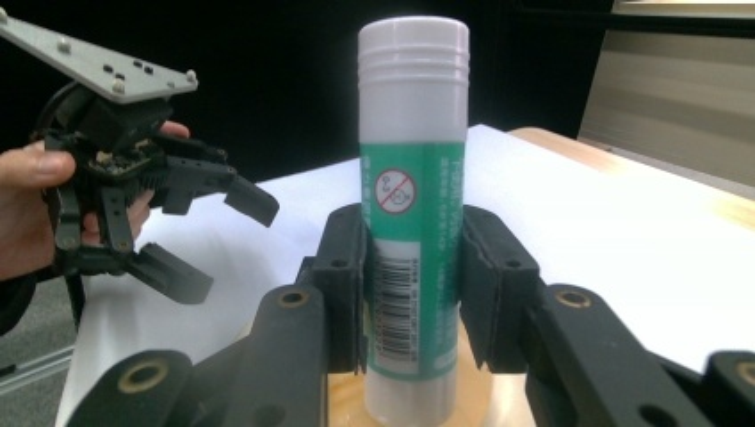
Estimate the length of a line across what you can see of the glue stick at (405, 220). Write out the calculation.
True size ≈ 2.2 cm
Opposite edges: (365, 220), (460, 220)
Size in the image = 460 − 365 = 95 px
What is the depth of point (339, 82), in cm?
83.6
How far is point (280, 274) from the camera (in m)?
0.311
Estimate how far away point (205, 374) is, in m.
0.059
